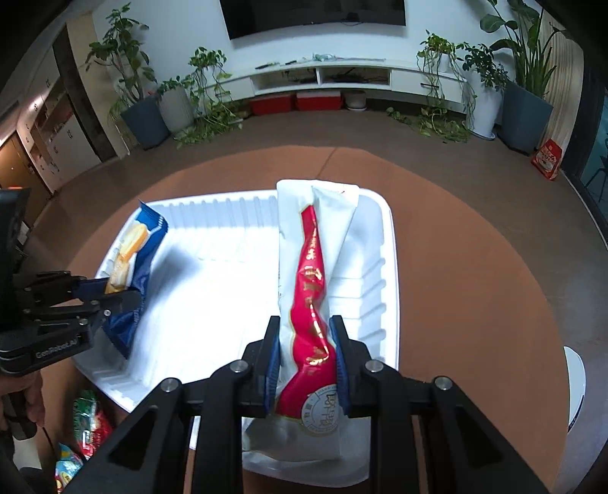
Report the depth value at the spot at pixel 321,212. About 12.4 centimetres from the camera.
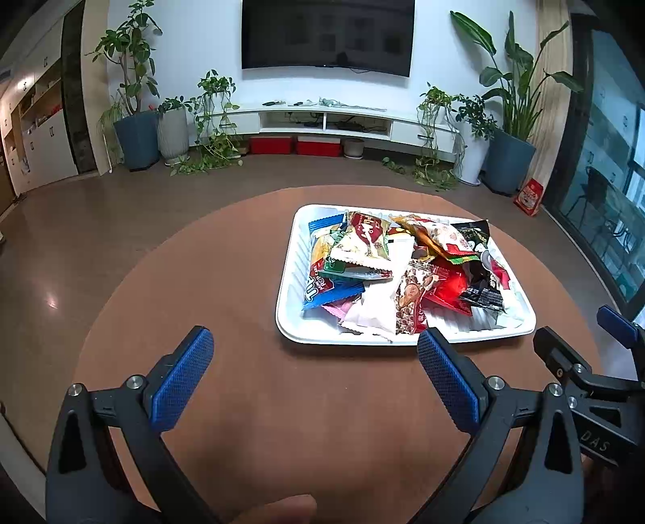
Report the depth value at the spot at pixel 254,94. About 157.4 centimetres from the camera.
